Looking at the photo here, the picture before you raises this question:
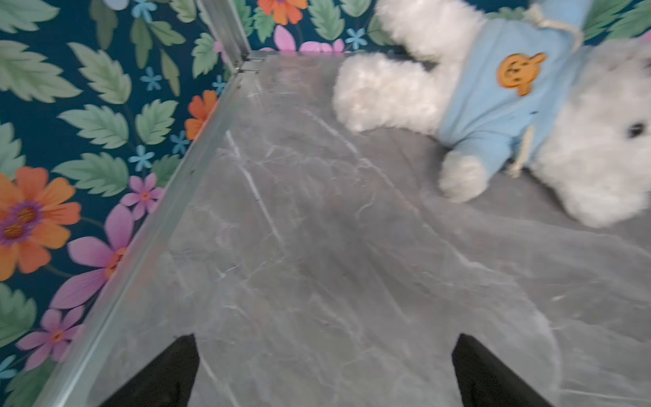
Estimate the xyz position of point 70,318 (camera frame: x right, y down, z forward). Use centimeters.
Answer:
(-28.7, 12.1, 30.7)

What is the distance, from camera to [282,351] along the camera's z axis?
23.7cm

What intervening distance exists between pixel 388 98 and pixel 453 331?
0.20 meters

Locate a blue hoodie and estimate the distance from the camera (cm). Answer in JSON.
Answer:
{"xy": [540, 102], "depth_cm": 21.9}

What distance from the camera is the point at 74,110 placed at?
0.29m

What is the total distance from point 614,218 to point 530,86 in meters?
0.13

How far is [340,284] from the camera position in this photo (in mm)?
256

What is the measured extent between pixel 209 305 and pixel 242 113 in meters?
0.25

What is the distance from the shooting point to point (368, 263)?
0.855 feet

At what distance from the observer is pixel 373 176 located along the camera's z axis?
0.30 meters

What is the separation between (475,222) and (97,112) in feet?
1.42

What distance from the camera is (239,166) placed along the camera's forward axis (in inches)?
13.61

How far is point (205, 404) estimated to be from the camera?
22.8cm

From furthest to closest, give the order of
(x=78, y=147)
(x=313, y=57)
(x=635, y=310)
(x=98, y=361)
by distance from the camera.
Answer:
(x=313, y=57) > (x=78, y=147) > (x=98, y=361) > (x=635, y=310)

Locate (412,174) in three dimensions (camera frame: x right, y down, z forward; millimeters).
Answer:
(98, -31, 296)

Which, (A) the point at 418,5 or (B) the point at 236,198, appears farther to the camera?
(B) the point at 236,198

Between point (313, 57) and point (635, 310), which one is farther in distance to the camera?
point (313, 57)

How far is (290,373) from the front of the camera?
22.8cm
